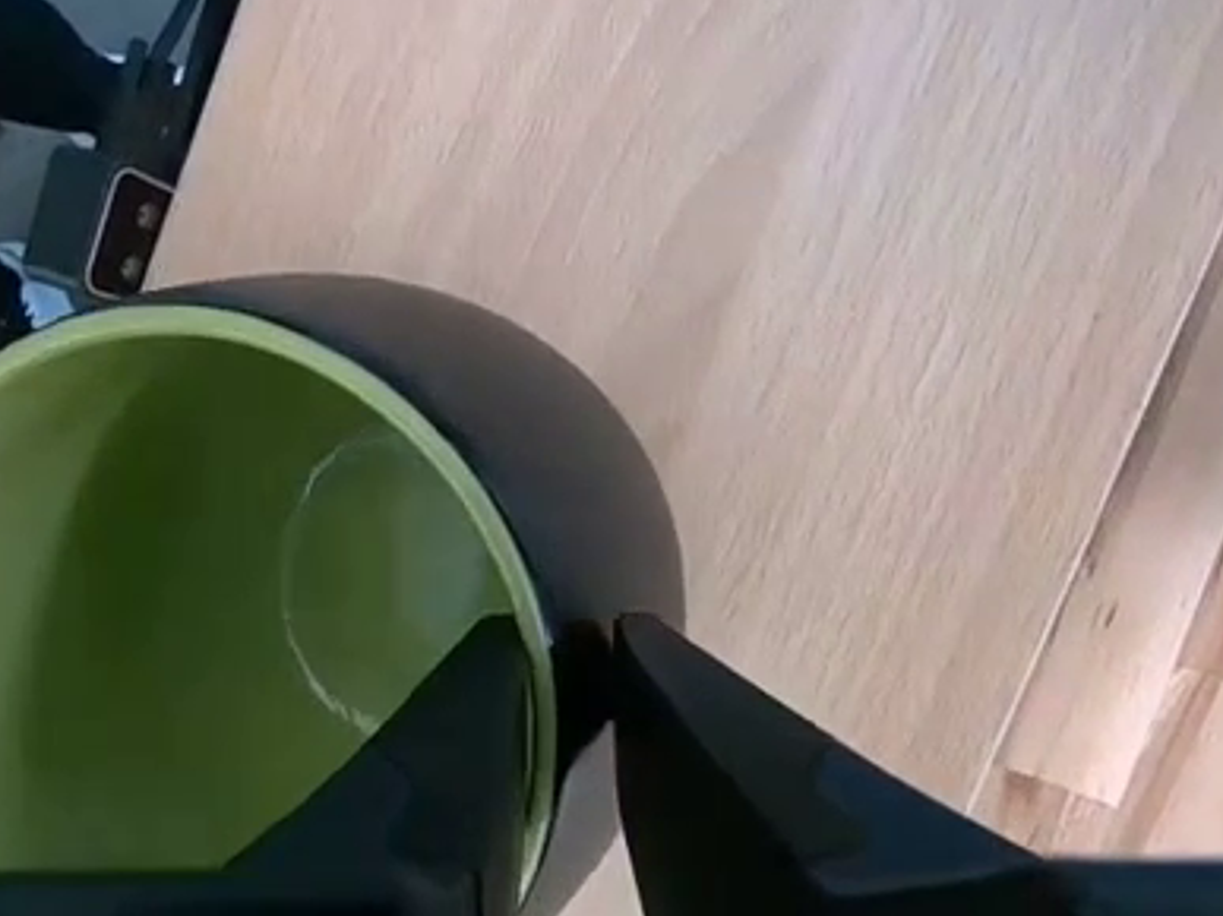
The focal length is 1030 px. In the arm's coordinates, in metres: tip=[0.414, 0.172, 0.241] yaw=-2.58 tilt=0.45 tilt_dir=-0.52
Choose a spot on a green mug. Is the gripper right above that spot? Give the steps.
Green mug: at (267, 475)
Going straight down, the gripper lands at: (581, 656)
Error right in the image ≈ -0.054 m
Error up in the image ≈ 0.021 m
Image right, in the arm's axes = (cos(yaw), sin(yaw)) = (cos(-2.58), sin(-2.58)) = (-0.846, -0.533)
Image up, in the arm's axes = (-sin(yaw), cos(yaw)) = (0.533, -0.846)
Move = error right · image right + error up · image up = -0.054 · (-0.846, -0.533) + 0.021 · (0.533, -0.846) = (0.057, 0.011) m
New position = tip + move = (0.414, 0.172) + (0.057, 0.011) = (0.471, 0.183) m
Distance to move = √(0.057² + 0.011²) = 0.058 m
Lined up (within 0.02 m)? 0.058 ≥ 0.02, so no
